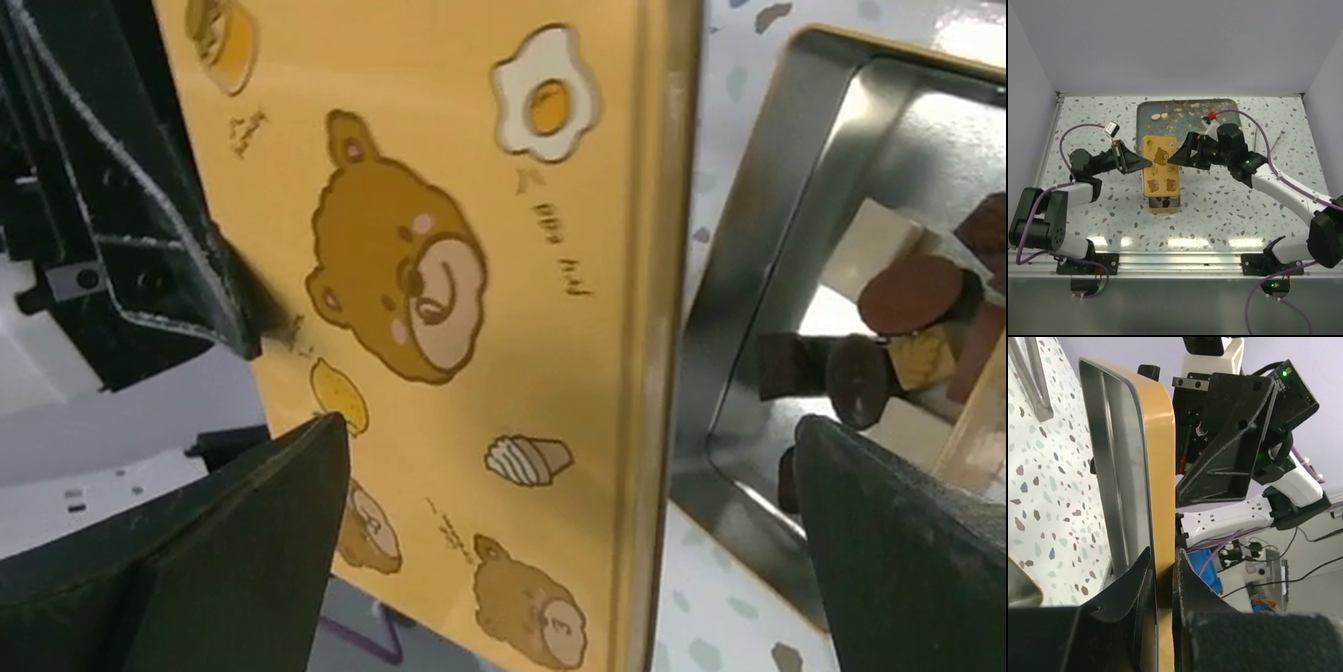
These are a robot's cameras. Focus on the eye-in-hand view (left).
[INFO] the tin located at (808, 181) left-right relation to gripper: Right
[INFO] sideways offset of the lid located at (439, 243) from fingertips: Left 1.0 inches
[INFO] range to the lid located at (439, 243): 5.9 inches
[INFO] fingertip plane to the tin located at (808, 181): 7.2 inches
